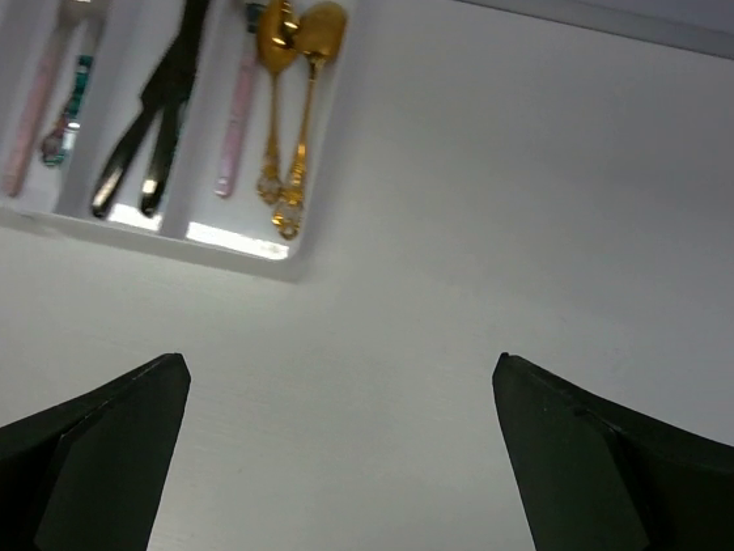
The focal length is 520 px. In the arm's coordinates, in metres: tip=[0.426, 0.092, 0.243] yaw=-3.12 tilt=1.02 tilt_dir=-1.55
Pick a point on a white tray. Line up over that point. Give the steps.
White tray: pixel (198, 227)
Where the gripper would land: (343, 373)
Offset right in the image ~ -0.113 m
Offset up in the image ~ 0.111 m
Image right, in the arm's axes = (cos(yaw), sin(yaw)) = (cos(-3.12), sin(-3.12)) = (-1.000, -0.022)
Image up, in the arm's axes = (-sin(yaw), cos(yaw)) = (0.022, -1.000)
Move = offset right * image right + offset up * image up = -0.113 * (-1.000, -0.022) + 0.111 * (0.022, -1.000) = (0.115, -0.109) m
Target = tip + move = (0.426, 0.092) + (0.115, -0.109) = (0.541, -0.017) m
Distance to move = sqrt(0.115**2 + (-0.109)**2) = 0.158 m
Lined up before the move (within 0.02 m)? 0.158 >= 0.02, so no
